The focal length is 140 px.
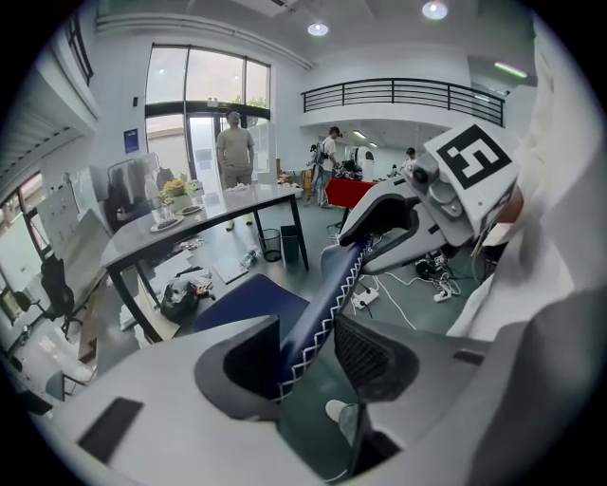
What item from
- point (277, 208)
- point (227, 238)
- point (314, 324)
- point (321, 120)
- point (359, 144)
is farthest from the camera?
point (359, 144)

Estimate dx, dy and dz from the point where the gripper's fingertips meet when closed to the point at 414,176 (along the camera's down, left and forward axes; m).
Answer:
(-0.124, -0.102, 0.006)

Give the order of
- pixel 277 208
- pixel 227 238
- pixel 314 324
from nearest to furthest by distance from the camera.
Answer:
1. pixel 314 324
2. pixel 227 238
3. pixel 277 208

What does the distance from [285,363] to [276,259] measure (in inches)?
56.69

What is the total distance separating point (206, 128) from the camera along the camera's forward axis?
251.9cm

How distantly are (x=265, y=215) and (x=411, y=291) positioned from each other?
8.332 feet

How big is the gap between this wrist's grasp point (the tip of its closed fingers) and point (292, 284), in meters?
1.13

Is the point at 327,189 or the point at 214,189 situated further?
the point at 214,189

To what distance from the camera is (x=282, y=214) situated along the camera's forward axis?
2696 millimetres

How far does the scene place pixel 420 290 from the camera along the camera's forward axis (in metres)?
1.08

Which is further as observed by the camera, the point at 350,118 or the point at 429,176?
the point at 350,118

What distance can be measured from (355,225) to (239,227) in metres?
2.35

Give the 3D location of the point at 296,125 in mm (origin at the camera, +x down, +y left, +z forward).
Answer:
(-4199, 345, 4127)

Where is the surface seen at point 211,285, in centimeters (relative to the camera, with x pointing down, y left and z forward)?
(35.8, 85.6, 112.1)

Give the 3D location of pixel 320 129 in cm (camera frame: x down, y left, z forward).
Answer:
(-488.3, -58.1, 501.6)

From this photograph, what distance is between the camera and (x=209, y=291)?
105.0 cm

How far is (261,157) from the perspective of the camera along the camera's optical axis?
3.06m

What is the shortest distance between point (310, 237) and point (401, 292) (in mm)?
1243

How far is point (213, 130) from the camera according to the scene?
2668mm

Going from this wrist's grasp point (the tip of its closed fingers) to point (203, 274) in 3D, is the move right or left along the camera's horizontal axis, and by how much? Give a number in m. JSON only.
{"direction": "left", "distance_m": 0.979}

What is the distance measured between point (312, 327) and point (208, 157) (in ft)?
14.44

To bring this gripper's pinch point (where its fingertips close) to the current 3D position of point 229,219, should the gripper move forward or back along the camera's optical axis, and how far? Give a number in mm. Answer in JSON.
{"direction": "forward", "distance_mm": 498}

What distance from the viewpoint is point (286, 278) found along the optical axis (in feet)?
4.11

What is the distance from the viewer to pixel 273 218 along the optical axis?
2.52m

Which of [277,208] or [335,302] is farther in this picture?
[277,208]

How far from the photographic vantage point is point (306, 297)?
1076 millimetres

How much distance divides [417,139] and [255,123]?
220.04 inches
